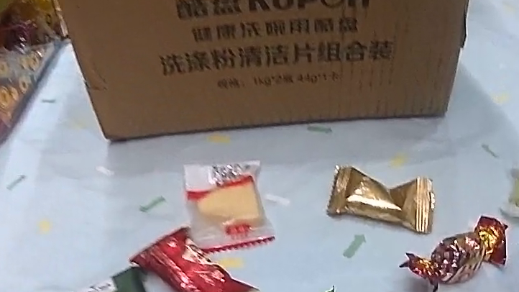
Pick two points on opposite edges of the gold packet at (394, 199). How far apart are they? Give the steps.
Actual size ~ 5.6 cm
Edges: (331, 187), (434, 208)
Size in pixels = sqrt((434 - 331)**2 + (208 - 187)**2) = 105 px
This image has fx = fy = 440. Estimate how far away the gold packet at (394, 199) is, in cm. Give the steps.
Depth = focal length * actual size / size in pixels = 440 * 5.6 / 105 = 23.5 cm
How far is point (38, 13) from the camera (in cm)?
35.9
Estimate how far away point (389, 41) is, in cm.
23.9
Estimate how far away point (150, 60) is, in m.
0.240
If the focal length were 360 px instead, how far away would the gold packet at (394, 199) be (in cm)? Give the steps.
Depth = focal length * actual size / size in pixels = 360 * 5.6 / 105 = 19.2 cm
